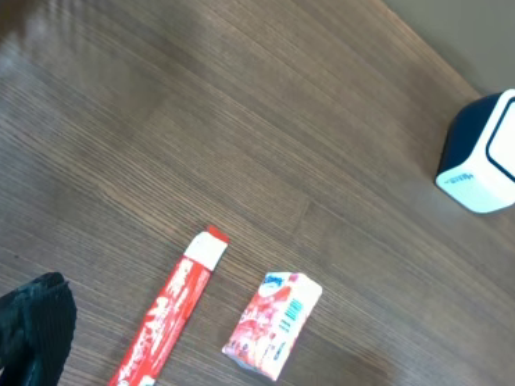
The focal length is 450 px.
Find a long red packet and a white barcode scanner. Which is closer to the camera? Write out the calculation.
Long red packet: at (170, 310), depth ≈ 32.9 cm
White barcode scanner: at (500, 129), depth ≈ 49.3 cm
Compare the depths: 32.9 < 49.3
Closer to the camera: long red packet
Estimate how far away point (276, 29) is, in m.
0.461
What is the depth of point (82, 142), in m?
0.335
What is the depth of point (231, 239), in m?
0.377
